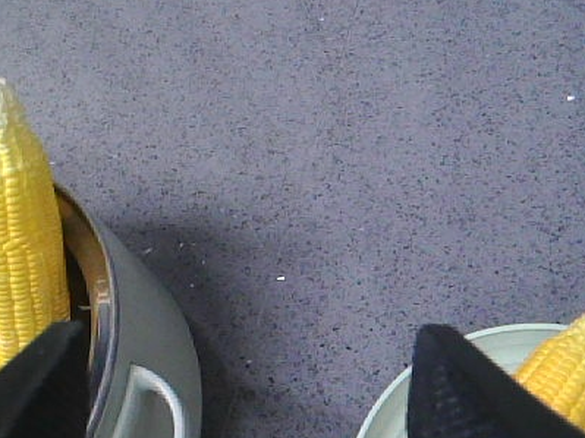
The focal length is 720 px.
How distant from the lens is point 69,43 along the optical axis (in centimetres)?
64.8

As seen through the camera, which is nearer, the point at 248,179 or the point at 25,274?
the point at 25,274

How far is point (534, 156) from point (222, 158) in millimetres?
215

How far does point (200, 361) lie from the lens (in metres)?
0.453

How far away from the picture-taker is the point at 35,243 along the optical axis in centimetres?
32.6

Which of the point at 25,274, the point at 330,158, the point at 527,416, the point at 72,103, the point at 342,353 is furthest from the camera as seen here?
the point at 72,103

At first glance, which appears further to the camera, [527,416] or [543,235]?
[543,235]

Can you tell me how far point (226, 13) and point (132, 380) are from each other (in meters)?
0.398

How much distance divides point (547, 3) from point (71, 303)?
0.408m

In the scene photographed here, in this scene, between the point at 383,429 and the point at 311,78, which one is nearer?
the point at 383,429

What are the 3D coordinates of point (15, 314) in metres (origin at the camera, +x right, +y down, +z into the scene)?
(-0.131, 0.045, 0.340)

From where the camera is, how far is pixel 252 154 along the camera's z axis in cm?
53.2

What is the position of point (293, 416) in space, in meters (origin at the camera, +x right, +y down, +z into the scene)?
(0.000, 0.113, 0.422)

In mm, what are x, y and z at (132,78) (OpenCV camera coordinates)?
(-135, -119, 605)

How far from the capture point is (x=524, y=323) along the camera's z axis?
419 millimetres

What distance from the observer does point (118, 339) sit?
0.309 metres

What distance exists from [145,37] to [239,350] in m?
0.316

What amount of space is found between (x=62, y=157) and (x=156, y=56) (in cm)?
12.0

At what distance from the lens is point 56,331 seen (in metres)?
0.108

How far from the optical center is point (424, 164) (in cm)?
49.6

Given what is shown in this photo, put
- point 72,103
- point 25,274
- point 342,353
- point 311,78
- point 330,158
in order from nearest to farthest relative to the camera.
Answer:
point 25,274 < point 342,353 < point 330,158 < point 311,78 < point 72,103

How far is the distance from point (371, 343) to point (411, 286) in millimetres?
44

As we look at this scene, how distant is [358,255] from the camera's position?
0.469 meters
